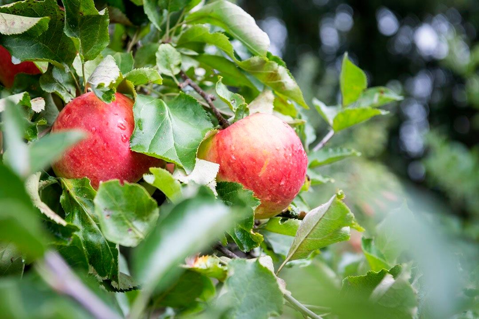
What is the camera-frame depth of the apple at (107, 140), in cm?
35.6
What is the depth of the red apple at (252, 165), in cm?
38.5
